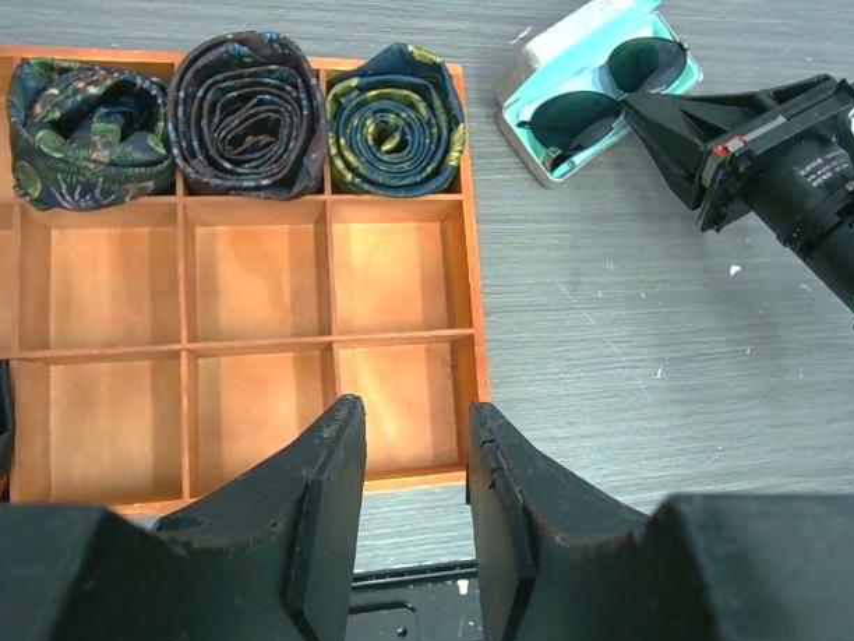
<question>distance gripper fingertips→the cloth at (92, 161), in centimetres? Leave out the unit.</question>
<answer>24</answer>
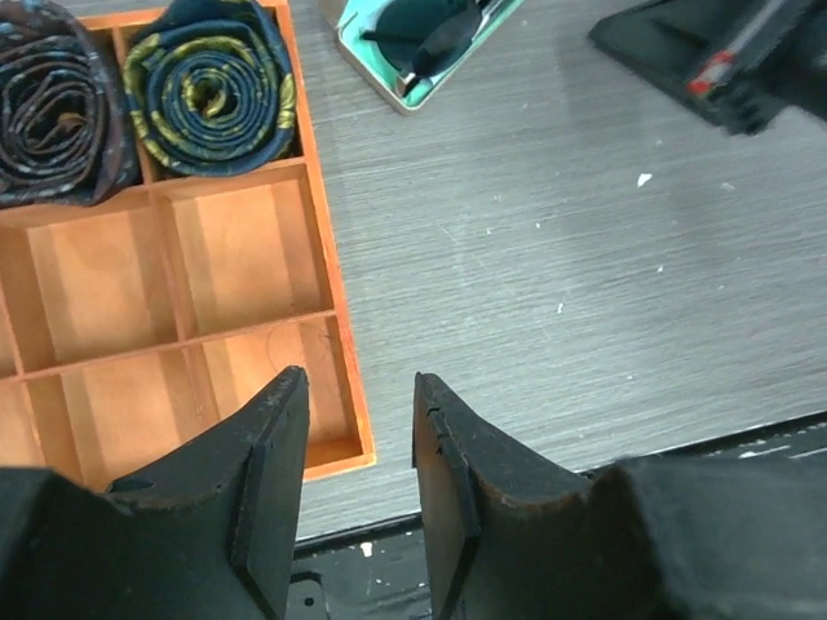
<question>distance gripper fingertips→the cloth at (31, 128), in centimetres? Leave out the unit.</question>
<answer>25</answer>
